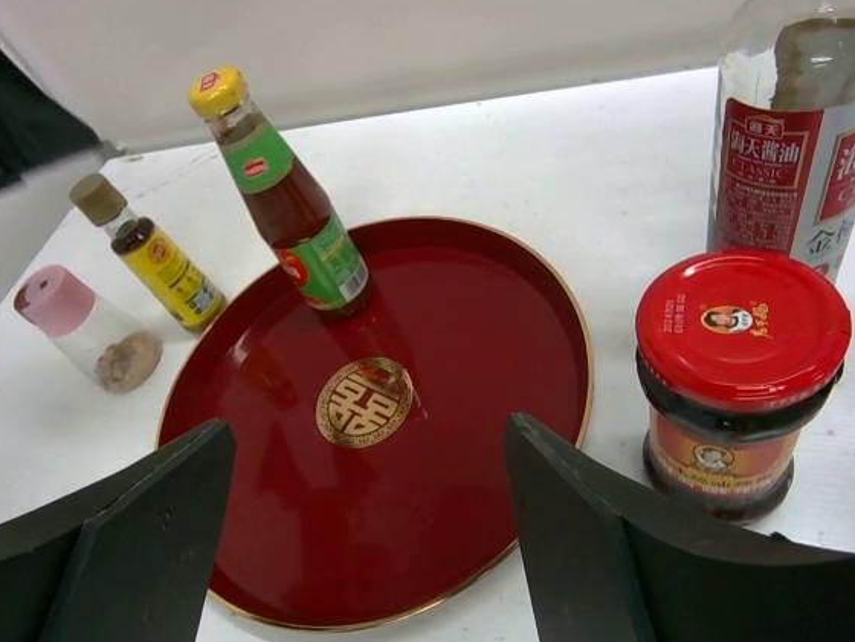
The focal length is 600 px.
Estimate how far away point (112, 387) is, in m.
0.502
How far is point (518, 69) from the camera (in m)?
0.579
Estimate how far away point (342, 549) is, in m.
0.351
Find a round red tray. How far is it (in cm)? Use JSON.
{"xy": [370, 500], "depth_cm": 36.3}
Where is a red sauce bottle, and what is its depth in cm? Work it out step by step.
Position in the image: (290, 210)
Edges: (212, 72), (350, 314)
Size in the image = √((350 − 212)² + (314 − 72)²) = 279 px
Actual size ≈ 18.6 cm
Depth = focal length × actual size ÷ size in the image = 600 × 18.6 ÷ 279 = 40.0 cm
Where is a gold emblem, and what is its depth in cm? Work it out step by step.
Position in the image: (365, 401)
Edges: (327, 439), (401, 366)
Size in the image = √((401 − 327)² + (439 − 366)²) = 104 px
Actual size ≈ 7.0 cm
Depth = focal length × actual size ÷ size in the image = 600 × 7.0 ÷ 104 = 40.4 cm
